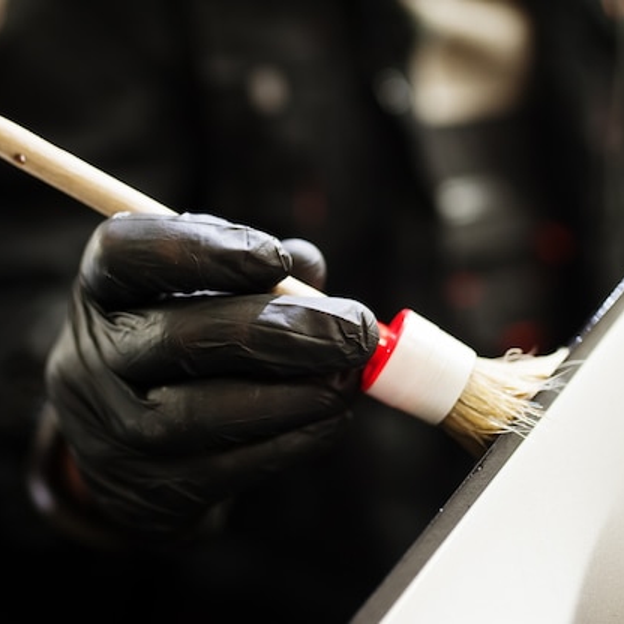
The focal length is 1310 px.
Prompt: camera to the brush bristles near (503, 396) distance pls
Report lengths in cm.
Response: 40.9 cm

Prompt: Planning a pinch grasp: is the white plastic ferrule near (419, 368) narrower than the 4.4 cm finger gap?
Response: yes

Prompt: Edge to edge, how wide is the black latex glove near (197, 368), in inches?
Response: 3.9 in

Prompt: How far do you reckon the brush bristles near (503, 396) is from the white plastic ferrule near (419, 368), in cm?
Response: 2.8 cm

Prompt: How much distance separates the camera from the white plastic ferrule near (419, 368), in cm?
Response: 41.5 cm

